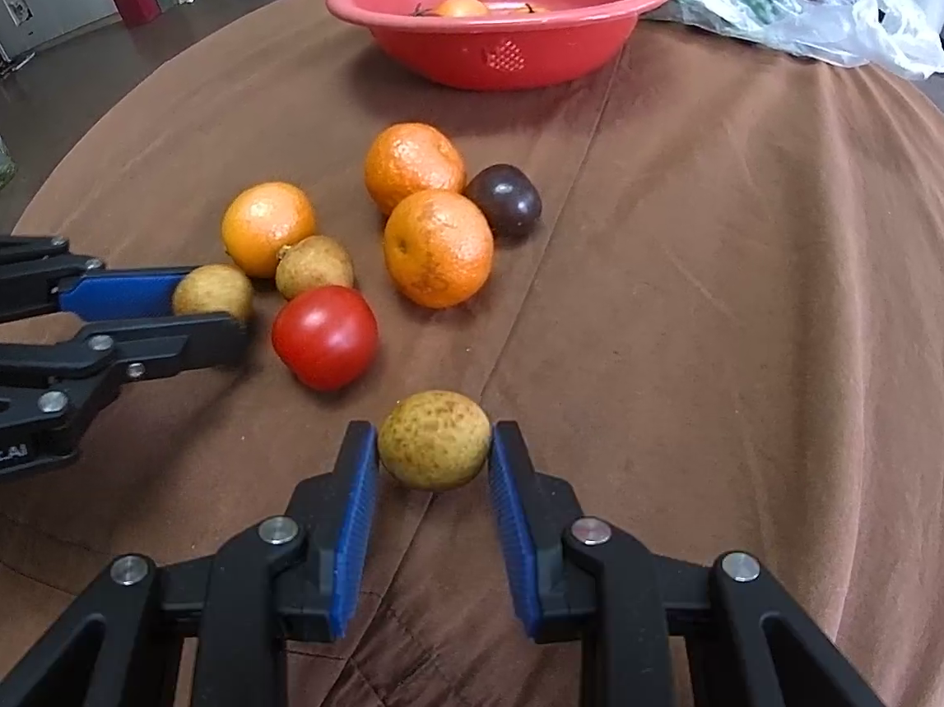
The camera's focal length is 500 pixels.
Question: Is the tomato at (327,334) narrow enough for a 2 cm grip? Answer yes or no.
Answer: no

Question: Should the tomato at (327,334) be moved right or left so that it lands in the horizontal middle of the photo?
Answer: right

